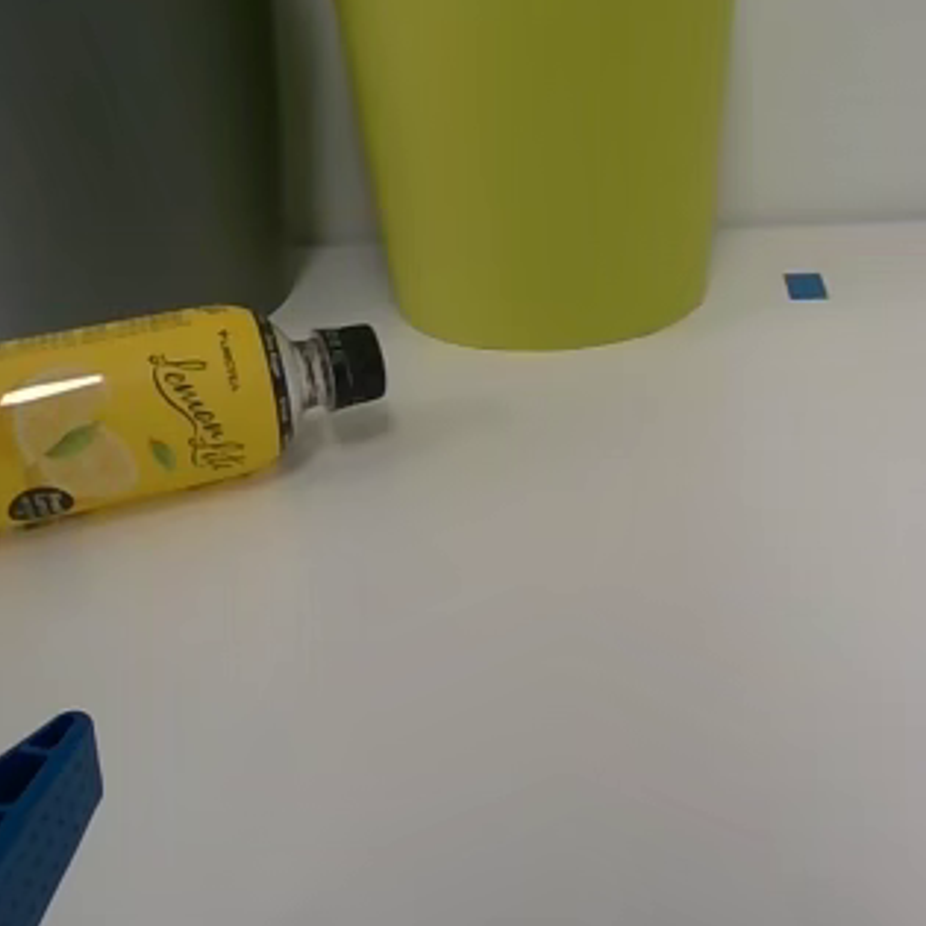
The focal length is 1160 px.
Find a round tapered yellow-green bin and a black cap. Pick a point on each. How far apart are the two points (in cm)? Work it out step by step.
Round tapered yellow-green bin: pixel (536, 48), depth ~ 45.7 cm
Black cap: pixel (354, 360), depth ~ 43.3 cm
Offset across the image ~ 14.2 cm
Depth offset = 45.7 - 43.3 = 2.4 cm
Distance = sqrt(offset across the image**2 + depth offset**2) = sqrt(14.2**2 + 2.4**2) = 14.4 cm
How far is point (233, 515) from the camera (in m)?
0.407
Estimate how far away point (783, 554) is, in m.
0.367
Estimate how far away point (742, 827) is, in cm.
26.5
